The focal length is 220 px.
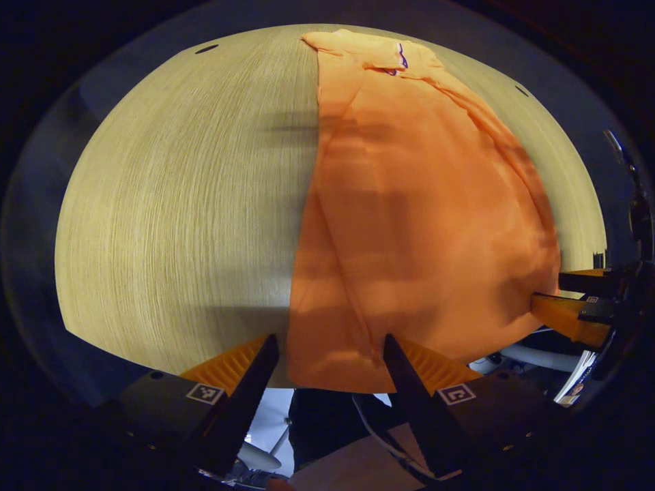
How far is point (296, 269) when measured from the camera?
0.15 meters

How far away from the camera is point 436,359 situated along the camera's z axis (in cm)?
10.2

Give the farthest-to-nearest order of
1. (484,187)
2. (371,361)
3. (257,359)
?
(484,187) > (371,361) > (257,359)

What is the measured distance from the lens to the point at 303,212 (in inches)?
6.34

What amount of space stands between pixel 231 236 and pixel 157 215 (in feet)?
0.28

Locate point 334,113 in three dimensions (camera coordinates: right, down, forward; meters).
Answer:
(0.006, -0.141, 0.171)

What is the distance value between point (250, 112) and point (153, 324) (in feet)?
0.81

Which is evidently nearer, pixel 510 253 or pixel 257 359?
pixel 257 359

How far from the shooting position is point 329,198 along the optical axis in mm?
157

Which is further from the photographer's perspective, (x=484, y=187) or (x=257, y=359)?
(x=484, y=187)

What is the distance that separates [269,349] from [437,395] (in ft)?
0.35

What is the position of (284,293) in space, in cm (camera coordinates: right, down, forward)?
(-3.1, 3.9, 15.1)

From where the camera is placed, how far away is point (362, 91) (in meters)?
0.18

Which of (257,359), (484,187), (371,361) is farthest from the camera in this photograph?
(484,187)

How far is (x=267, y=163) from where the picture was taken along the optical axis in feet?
0.54

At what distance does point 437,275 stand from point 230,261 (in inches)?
6.17

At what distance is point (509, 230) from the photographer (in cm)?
15.7

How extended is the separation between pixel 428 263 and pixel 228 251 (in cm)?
15.0

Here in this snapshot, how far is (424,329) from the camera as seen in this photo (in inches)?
5.58

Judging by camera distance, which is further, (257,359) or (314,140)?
(314,140)

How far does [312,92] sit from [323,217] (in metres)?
0.17

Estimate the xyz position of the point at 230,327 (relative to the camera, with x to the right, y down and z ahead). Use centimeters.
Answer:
(-7.5, 7.1, 14.4)

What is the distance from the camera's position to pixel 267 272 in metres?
0.15
